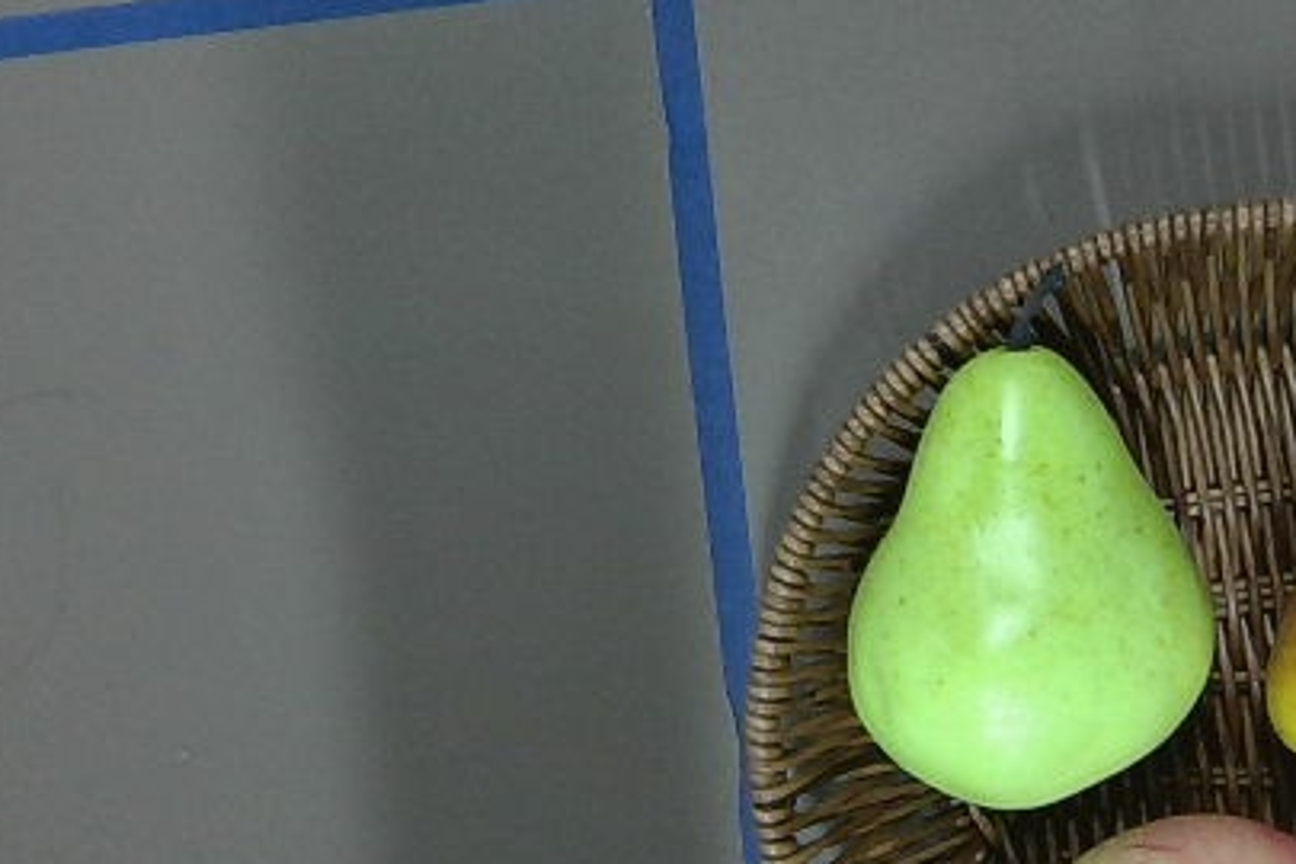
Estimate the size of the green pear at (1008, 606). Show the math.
Actual size ≈ 7.3 cm
Endpoints: (919, 452), (1106, 775)
Size in the image = √((1106 − 919)² + (775 − 452)²) = 373 px
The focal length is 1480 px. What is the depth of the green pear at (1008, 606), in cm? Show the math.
Distance from the camera = focal length × actual size / size in the image = 1480 × 7.3 / 373 = 29.0 cm
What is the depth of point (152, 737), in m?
0.38
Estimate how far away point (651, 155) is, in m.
0.36
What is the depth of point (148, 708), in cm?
37.5
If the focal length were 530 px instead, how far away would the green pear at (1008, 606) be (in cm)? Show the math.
Distance from the camera = focal length × actual size / size in the image = 530 × 7.3 / 373 = 10.4 cm
